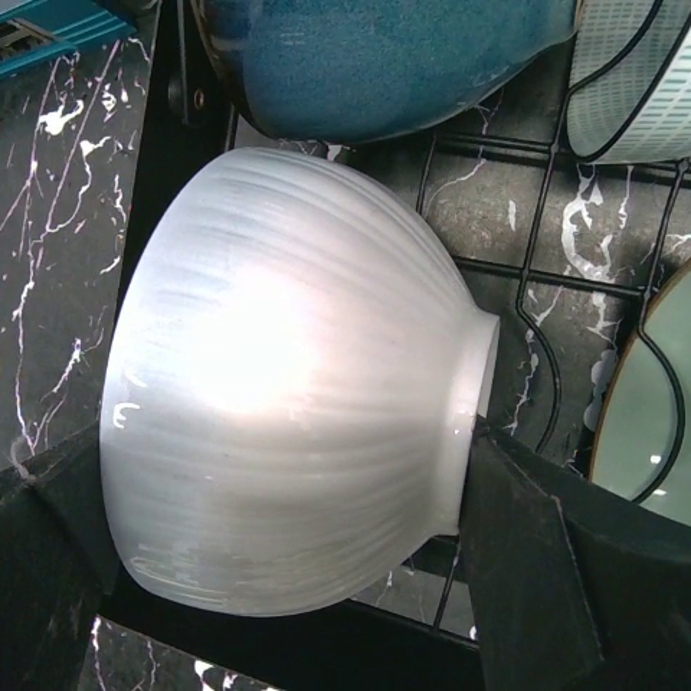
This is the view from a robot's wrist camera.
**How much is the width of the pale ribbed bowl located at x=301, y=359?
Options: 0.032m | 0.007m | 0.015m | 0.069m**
0.069m

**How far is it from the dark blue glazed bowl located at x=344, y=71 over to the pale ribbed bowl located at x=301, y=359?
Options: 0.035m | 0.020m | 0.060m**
0.060m

